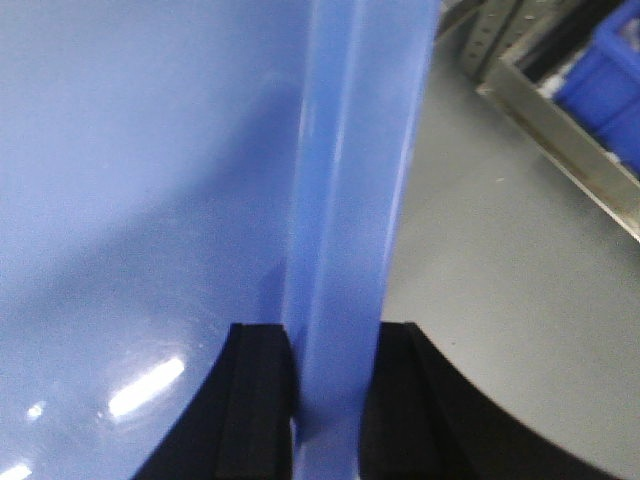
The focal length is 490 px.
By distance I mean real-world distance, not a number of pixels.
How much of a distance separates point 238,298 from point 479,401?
4.03 inches

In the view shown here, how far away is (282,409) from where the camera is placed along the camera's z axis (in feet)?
0.277

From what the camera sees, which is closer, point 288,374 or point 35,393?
point 288,374

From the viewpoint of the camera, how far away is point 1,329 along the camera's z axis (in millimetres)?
161

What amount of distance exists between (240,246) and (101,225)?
0.152 feet

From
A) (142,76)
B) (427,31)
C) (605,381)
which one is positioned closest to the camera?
(427,31)

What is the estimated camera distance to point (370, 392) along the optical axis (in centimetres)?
9.2

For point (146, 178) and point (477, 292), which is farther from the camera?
point (477, 292)

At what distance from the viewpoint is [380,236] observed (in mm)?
94

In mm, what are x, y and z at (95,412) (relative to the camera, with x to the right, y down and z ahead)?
(-78, 66, 174)

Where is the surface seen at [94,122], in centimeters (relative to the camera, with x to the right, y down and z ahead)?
(-7.3, -3.3, 16.2)

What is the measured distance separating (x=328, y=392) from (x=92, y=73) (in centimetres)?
13.0

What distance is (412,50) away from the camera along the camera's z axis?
83 millimetres

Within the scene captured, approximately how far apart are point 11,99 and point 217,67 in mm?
70

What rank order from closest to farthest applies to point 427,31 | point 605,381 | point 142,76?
point 427,31
point 142,76
point 605,381

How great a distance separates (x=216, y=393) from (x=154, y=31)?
0.402 feet

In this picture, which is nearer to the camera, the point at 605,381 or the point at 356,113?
the point at 356,113

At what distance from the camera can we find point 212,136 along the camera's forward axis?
160 mm

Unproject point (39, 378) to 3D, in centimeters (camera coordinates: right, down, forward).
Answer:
(-9.6, 5.3, 17.1)

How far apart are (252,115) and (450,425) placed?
11.4 cm

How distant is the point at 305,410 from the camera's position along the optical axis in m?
0.099

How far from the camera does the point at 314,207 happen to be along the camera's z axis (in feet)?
0.348

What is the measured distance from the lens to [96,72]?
16.3 centimetres
